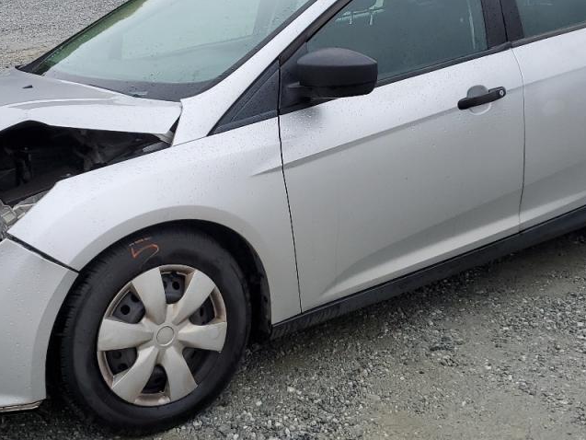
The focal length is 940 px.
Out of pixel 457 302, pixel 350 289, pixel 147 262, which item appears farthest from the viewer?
pixel 457 302

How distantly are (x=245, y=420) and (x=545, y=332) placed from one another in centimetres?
132

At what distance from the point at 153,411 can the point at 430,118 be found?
1.47 m

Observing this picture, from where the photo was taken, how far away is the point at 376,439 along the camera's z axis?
3.13 metres

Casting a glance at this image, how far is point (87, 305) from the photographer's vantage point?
2861 millimetres

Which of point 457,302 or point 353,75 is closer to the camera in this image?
point 353,75

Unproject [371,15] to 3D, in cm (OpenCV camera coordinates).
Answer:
(30, -78, 355)

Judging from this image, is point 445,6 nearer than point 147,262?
No

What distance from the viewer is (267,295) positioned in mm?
3263

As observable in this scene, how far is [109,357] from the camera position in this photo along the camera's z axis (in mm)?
2981

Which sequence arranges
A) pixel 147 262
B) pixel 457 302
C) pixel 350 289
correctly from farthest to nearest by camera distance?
pixel 457 302, pixel 350 289, pixel 147 262

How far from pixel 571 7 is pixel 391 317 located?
1567 millimetres

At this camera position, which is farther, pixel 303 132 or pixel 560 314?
pixel 560 314

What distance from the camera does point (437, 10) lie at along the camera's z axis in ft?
12.3

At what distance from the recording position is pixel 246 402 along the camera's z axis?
3.37m

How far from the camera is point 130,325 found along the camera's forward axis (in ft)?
9.69

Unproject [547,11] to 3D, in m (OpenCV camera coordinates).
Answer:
(1.09, -0.90, 4.03)

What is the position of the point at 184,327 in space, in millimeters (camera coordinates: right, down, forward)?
(-353, 347, 3057)

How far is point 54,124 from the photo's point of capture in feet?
10.00

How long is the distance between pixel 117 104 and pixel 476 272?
79.4 inches

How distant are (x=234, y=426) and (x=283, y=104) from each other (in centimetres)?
111

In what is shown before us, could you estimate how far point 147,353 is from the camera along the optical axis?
3.01 m

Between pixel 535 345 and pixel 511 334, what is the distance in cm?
12
